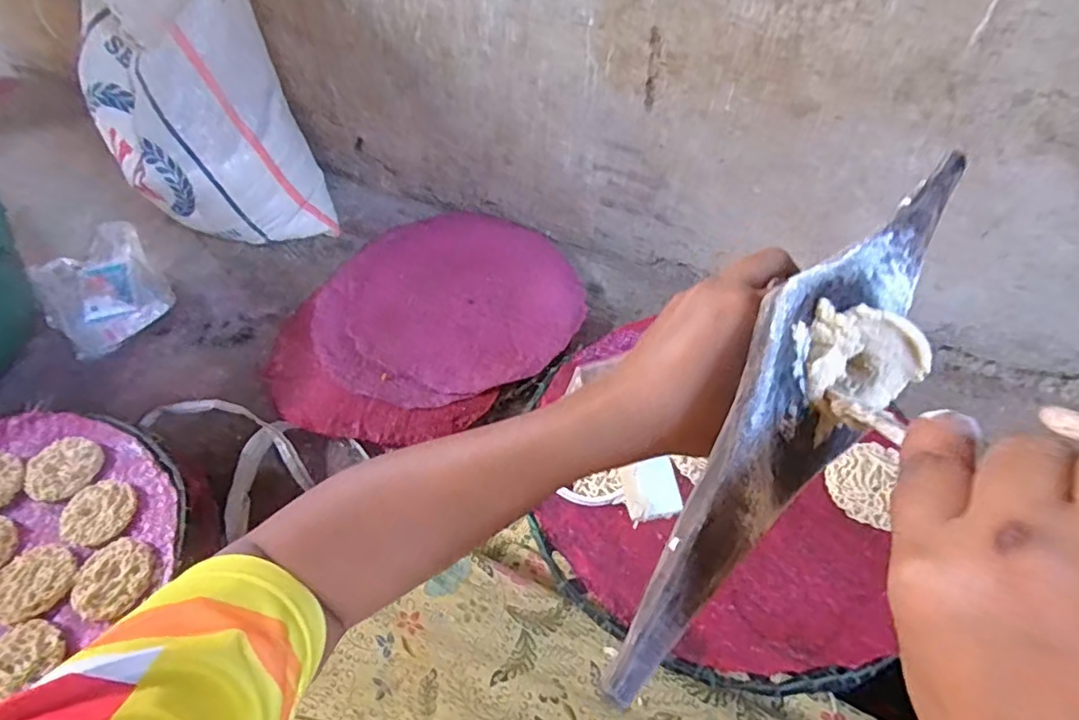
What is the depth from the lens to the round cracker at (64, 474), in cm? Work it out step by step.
Opposite edges: (26, 495), (98, 444)
Real size across the view ~ 9.6 cm
Size in pixels = sqrt((98 - 26)**2 + (495 - 444)**2) = 88 px
Focal length ~ 600 px
Depth = focal length * real size / size in pixels = 600 * 9.6 / 88 = 65.5 cm
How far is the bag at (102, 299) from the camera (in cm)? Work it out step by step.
Opposite edges: (48, 324), (150, 261)
Real size across the view ~ 19.1 cm
Size in pixels = sqrt((150 - 48)**2 + (324 - 261)**2) = 120 px
Depth = focal length * real size / size in pixels = 600 * 19.1 / 120 = 95.5 cm
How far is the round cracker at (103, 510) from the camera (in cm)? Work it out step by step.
Opposite edges: (60, 515), (135, 515)
Real size across the view ~ 7.7 cm
Size in pixels = 135 - 60 = 75 px
Depth = focal length * real size / size in pixels = 600 * 7.7 / 75 = 61.6 cm
